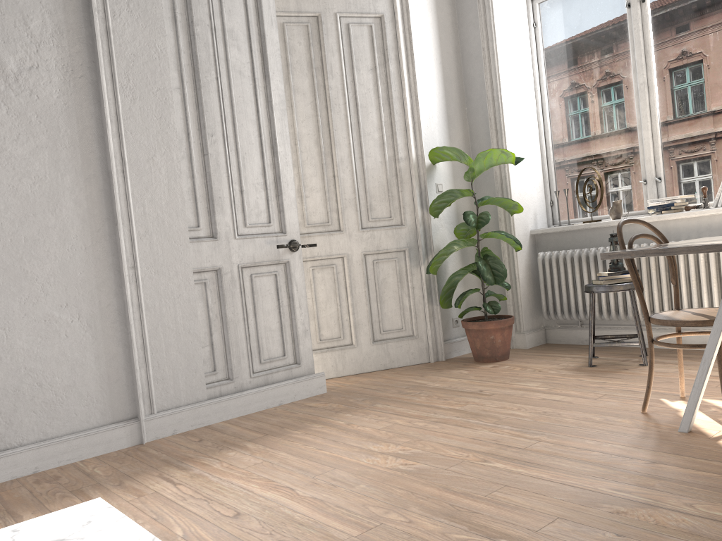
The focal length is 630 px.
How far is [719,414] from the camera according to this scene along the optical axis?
2797 millimetres

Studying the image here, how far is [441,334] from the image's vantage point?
4841 mm

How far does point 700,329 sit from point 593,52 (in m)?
2.24

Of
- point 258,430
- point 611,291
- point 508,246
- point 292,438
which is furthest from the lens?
point 508,246

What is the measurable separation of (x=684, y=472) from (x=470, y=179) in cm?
285

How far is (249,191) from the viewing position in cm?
390

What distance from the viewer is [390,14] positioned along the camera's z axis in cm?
473

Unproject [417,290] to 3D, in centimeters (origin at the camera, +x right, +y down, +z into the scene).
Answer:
(44, 11, 479)

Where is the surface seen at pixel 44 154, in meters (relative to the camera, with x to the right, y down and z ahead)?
(-1.58, -0.60, 3.11)

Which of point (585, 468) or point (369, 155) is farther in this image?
point (369, 155)

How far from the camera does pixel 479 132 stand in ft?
16.9

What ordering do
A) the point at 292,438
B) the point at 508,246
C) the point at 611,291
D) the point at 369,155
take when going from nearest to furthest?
1. the point at 292,438
2. the point at 611,291
3. the point at 369,155
4. the point at 508,246

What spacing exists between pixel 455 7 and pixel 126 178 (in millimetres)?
3221

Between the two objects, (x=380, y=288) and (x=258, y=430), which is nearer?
(x=258, y=430)

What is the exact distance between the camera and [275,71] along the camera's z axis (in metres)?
4.04

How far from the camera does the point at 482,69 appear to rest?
5.05 m

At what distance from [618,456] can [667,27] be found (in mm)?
3387

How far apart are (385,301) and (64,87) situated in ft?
8.44

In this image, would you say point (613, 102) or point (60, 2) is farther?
point (613, 102)

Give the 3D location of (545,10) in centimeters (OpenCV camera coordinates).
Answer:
(151, -218, 513)

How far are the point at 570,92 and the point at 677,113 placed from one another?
890mm

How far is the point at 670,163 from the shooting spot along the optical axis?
450 cm

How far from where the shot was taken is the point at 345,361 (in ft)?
15.2
